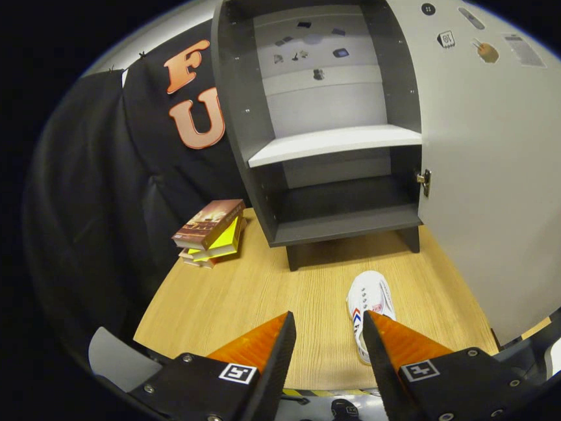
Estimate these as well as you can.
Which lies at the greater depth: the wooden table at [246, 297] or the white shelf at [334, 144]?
The wooden table.
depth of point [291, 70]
482 millimetres.
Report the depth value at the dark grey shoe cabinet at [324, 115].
543 millimetres.
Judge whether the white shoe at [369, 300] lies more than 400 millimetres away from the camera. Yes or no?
No.
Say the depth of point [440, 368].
41 millimetres.
